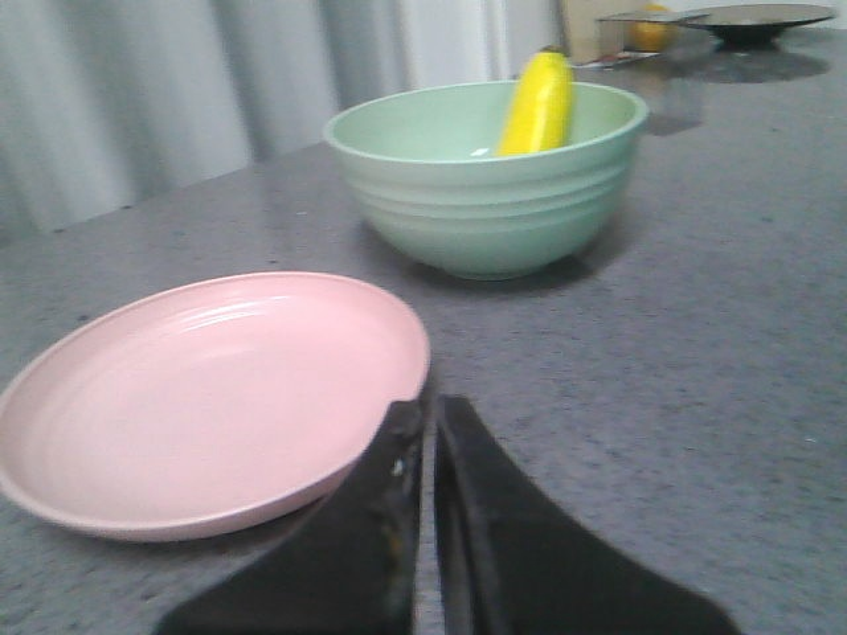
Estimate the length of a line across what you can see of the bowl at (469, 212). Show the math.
Real span: about 16.0 cm
Opposite edges: (346, 179), (626, 179)
Apparent span = 626 - 346 = 280 px
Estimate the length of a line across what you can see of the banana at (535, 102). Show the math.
Real span: about 4.0 cm
Opposite edges: (514, 96), (570, 113)
Apparent span = sqrt((570 - 514)^2 + (113 - 96)^2) = 59 px
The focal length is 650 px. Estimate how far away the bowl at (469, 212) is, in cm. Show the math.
Depth = focal length * real span / apparent span = 650 * 16.0 / 280 = 37.1 cm
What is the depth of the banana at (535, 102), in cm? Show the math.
Depth = focal length * real span / apparent span = 650 * 4.0 / 59 = 44.1 cm
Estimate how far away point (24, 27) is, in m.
0.538
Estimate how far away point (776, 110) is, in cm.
72.8
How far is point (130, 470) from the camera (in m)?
0.285
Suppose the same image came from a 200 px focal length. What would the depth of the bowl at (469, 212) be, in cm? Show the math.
Depth = focal length * real span / apparent span = 200 * 16.0 / 280 = 11.4 cm
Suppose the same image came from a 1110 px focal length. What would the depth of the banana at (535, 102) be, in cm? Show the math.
Depth = focal length * real span / apparent span = 1110 * 4.0 / 59 = 75.3 cm
